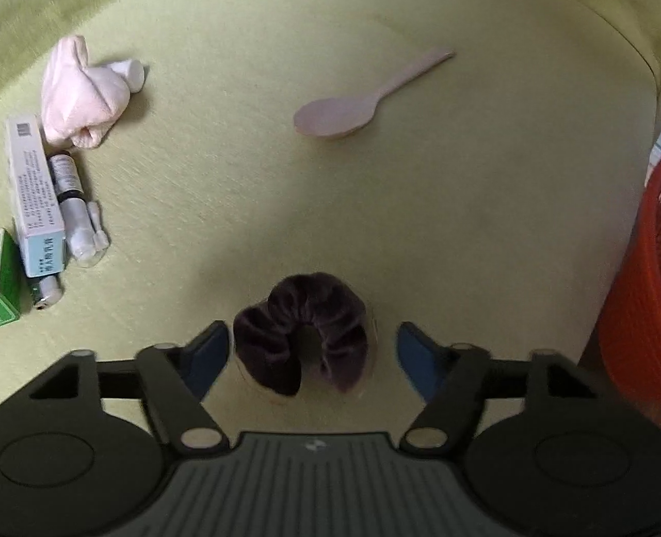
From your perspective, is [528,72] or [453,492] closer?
[453,492]

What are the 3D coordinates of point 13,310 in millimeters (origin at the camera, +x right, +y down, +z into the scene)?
(-195, 30, 179)

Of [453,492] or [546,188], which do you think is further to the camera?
[546,188]

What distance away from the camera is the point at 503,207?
0.702 feet

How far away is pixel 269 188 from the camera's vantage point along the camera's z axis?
215 millimetres

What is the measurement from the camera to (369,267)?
0.655 feet

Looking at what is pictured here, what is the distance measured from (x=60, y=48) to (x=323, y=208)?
236 millimetres

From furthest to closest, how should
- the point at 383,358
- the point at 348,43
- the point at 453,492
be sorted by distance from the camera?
the point at 348,43 → the point at 383,358 → the point at 453,492

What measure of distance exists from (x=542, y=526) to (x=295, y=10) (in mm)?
346

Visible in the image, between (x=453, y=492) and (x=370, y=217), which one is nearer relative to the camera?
(x=453, y=492)

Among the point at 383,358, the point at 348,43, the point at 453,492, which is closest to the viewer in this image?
the point at 453,492

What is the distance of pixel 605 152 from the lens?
9.09 inches

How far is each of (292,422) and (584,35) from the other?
427 millimetres

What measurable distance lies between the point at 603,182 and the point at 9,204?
43.0cm

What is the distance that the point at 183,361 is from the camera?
0.333 ft

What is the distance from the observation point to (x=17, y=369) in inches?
7.01

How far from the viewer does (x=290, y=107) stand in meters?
0.23

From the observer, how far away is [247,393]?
0.591 ft

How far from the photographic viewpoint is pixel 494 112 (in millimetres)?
239

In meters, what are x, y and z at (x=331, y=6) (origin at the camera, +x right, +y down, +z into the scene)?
(0.002, -0.220, 0.273)

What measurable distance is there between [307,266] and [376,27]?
20.7cm

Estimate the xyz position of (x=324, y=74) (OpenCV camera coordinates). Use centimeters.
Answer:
(-0.4, -13.4, 24.6)

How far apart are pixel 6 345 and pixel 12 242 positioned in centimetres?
6.8
